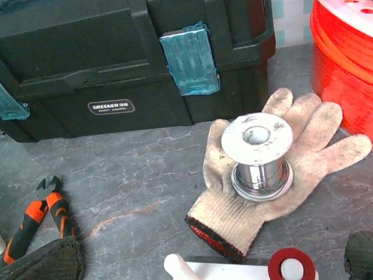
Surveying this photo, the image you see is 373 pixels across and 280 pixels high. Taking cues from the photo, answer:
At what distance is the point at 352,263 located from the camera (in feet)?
0.287

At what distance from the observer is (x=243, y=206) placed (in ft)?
0.905

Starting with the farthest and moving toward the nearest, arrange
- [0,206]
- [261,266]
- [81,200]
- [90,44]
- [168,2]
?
[0,206] > [81,200] > [90,44] > [168,2] > [261,266]

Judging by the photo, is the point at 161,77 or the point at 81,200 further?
the point at 81,200

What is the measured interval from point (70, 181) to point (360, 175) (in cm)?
34.1

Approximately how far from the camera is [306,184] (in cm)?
27.4

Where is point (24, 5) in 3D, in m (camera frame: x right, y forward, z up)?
(-0.169, 0.317, 0.140)

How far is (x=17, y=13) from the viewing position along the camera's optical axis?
0.312 m

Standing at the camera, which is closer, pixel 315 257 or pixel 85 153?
pixel 315 257

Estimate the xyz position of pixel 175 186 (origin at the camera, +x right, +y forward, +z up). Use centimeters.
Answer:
(-1.3, 33.2, -5.3)

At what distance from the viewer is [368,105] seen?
261 mm

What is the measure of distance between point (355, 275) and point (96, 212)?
0.988ft

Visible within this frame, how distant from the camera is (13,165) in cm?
44.1

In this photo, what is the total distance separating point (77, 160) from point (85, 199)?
73mm

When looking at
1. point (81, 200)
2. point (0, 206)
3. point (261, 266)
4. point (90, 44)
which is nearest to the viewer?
point (261, 266)

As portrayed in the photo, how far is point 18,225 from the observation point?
1.185ft

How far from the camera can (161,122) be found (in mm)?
391

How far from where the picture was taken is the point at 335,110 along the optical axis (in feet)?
0.986

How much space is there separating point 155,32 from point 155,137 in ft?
0.504

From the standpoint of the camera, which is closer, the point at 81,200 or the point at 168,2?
the point at 168,2

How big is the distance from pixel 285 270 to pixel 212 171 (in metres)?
0.149

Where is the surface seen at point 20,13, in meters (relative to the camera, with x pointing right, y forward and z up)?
(-0.169, 0.310, 0.129)

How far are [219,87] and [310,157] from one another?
120mm
